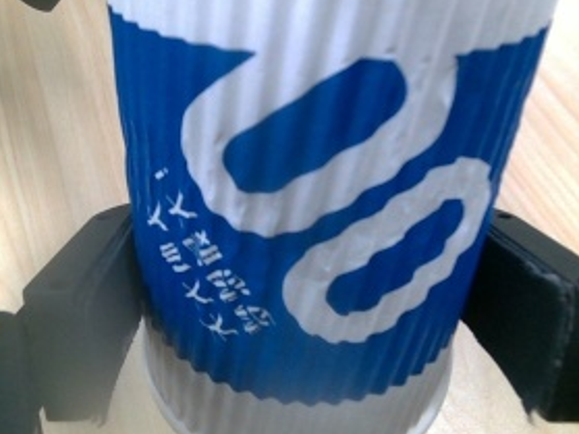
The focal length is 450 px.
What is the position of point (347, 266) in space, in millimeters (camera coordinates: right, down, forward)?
(7, 6, 59)

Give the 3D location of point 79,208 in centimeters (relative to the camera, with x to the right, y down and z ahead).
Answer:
(-10.1, -0.4, 21.0)

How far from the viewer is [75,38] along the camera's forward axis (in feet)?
0.856

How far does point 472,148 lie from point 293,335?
1.34 inches

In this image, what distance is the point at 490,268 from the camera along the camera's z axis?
0.274 feet

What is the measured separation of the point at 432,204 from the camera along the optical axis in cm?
5.9

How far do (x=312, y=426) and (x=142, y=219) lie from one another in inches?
1.69

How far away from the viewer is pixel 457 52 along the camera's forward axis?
0.049 metres

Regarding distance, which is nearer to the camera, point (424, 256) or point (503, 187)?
point (424, 256)

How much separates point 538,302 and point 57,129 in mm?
233

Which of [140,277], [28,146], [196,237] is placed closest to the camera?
[196,237]

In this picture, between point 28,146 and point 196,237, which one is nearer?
point 196,237

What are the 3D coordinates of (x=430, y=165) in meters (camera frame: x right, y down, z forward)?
(0.017, -0.006, 0.055)

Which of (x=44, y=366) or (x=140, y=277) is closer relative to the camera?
(x=44, y=366)

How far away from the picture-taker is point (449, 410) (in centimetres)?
18.1

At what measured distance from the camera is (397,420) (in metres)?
0.081

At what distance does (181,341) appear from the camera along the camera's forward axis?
7.3 cm

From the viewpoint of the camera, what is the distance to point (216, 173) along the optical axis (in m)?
0.054

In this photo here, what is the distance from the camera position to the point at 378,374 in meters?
0.072

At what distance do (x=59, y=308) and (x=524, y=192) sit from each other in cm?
22.3

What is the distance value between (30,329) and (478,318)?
0.078 meters

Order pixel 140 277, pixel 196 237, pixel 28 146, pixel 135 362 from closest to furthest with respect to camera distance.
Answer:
1. pixel 196 237
2. pixel 140 277
3. pixel 135 362
4. pixel 28 146
